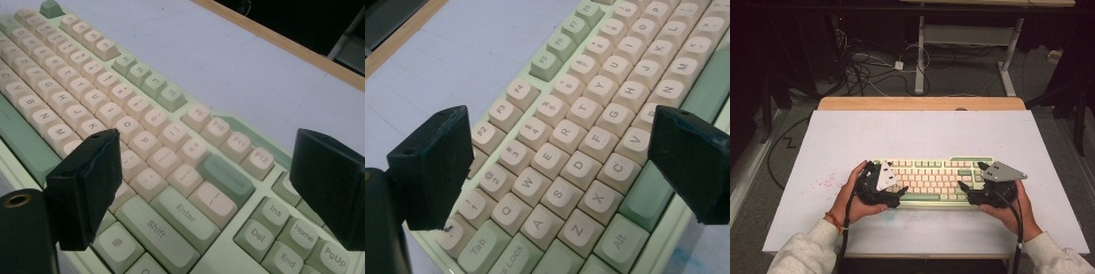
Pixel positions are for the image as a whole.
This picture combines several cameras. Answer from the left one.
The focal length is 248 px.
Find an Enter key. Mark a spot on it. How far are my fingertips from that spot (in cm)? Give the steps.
Where the fingertips would meet: at (205, 156), depth ≈ 11.2 cm
Enter key: at (185, 215), depth ≈ 14.2 cm
Ahead = object depth − fingertip depth = 14.2 − 11.2 = 3.0 cm
Right of the fingertips ≈ -0.9 cm
Down from the fingertips ≈ 3.6 cm
Distance = √(ahead² + right² + down²) = √(3.0² + (-0.9)² + 3.6²) = 4.8 cm
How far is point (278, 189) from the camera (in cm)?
16.3
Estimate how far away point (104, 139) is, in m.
0.087
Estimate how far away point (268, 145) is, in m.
0.190
